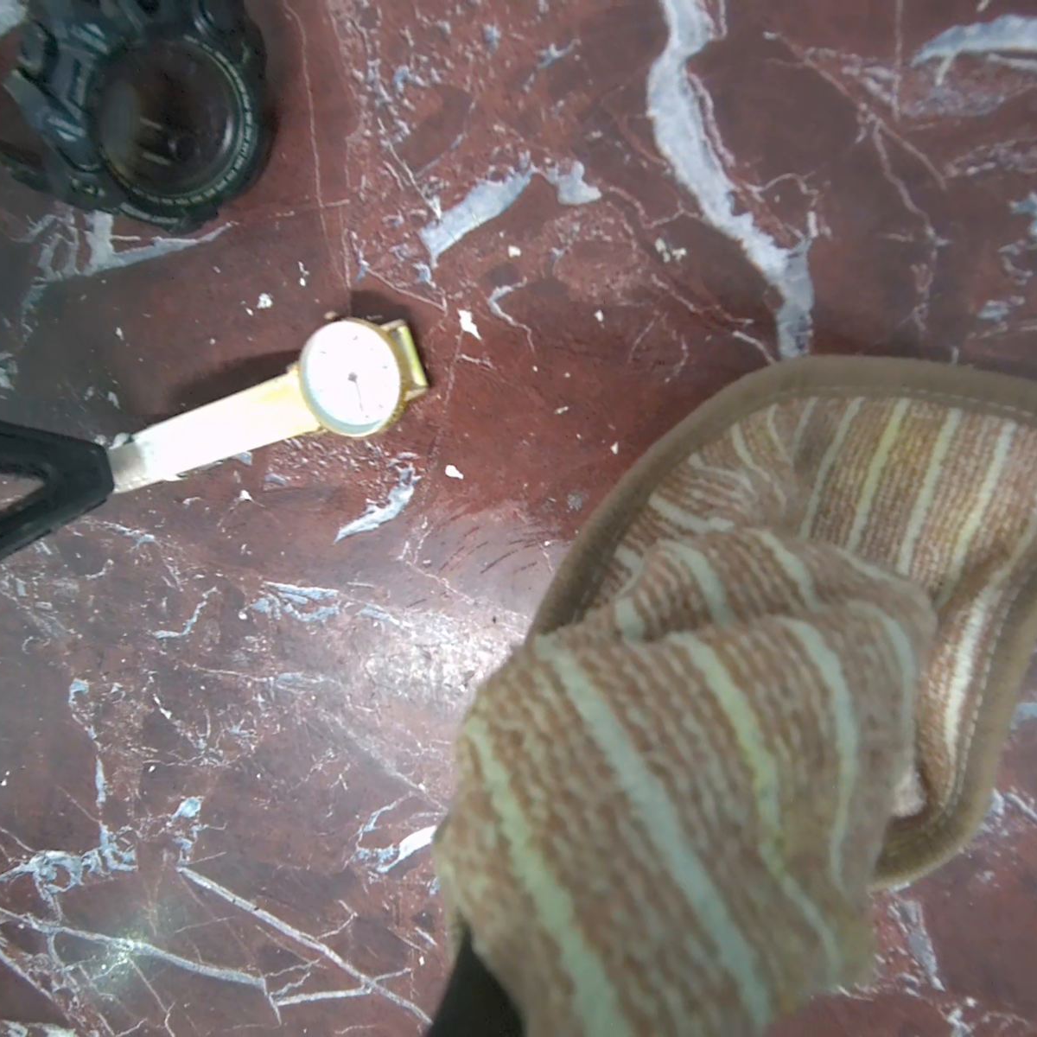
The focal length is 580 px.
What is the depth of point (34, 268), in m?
0.194
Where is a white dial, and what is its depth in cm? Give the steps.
Pixel: (350, 365)
Edges: (300, 377), (402, 377)
Apparent size = 402 - 300 = 102 px
Real size: about 2.9 cm
Depth = focal length * real size / apparent size = 580 * 2.9 / 102 = 16.5 cm
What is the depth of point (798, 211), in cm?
13.9
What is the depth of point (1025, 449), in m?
0.132
